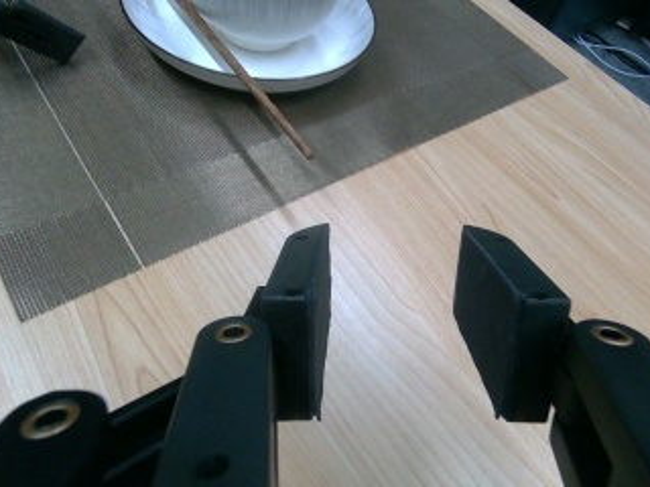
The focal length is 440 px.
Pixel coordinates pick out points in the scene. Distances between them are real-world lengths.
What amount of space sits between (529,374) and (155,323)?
184mm

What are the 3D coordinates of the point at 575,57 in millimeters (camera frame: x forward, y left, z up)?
(421, -249, 185)

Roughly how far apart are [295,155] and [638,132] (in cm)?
30.7

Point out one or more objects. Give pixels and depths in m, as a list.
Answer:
- plate (328, 47): 0.339 m

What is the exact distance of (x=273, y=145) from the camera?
11.50 inches

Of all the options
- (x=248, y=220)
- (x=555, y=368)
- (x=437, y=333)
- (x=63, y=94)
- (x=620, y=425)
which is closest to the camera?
(x=620, y=425)

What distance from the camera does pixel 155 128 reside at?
28.5cm

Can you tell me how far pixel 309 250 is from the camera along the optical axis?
0.302 feet

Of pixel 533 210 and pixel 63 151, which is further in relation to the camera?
pixel 533 210

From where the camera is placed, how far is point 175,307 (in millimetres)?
223

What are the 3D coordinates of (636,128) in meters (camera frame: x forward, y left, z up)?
(0.372, -0.276, 0.102)

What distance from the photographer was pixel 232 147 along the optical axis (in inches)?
11.26

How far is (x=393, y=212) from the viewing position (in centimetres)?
27.7

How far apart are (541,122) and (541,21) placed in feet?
4.164

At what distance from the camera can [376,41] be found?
37.9 cm

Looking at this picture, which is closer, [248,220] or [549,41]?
[248,220]

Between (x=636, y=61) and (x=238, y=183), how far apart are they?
2007mm

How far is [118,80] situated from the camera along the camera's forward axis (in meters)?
0.303
